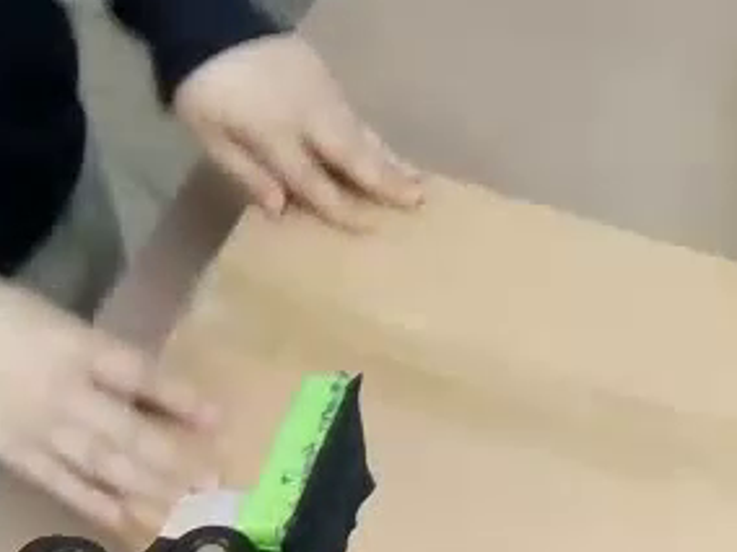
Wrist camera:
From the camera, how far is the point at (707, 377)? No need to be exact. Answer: Approximately 481 millimetres.
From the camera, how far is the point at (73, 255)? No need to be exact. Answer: Approximately 782 millimetres.
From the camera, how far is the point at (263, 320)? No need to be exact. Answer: Approximately 520 millimetres.
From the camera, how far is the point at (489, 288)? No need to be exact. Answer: Approximately 520 millimetres.
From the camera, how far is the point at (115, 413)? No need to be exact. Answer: Approximately 424 millimetres.
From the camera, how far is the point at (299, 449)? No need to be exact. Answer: Approximately 123 millimetres.
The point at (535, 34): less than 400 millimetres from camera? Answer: No.
